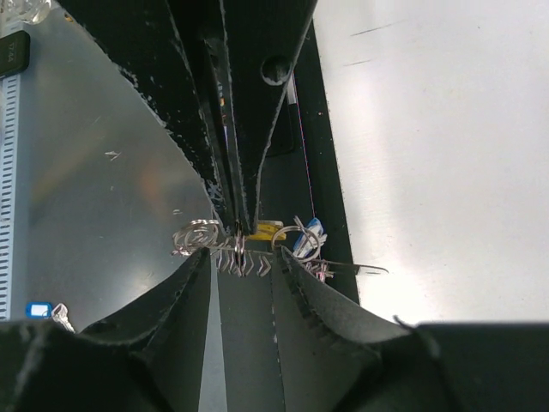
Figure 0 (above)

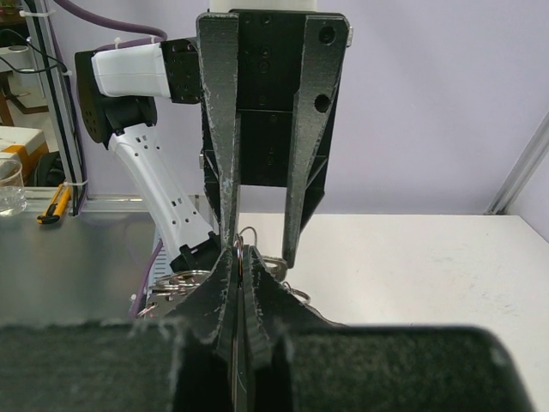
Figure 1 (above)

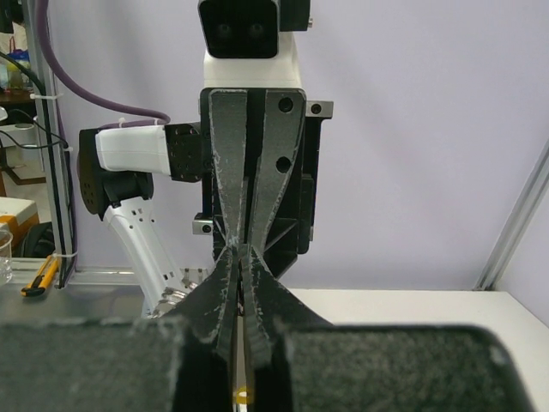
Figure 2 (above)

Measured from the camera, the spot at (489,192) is 86.9cm away.
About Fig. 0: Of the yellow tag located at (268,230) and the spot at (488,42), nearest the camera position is the yellow tag located at (268,230).
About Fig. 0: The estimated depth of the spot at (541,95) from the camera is 42.0cm.
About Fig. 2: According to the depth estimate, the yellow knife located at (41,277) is 69.9cm from the camera.
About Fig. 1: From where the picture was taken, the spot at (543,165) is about 88.7cm away.
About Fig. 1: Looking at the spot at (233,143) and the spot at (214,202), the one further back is the spot at (214,202).
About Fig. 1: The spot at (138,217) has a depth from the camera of 74.9cm.
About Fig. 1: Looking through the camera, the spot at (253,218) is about 79.7cm away.
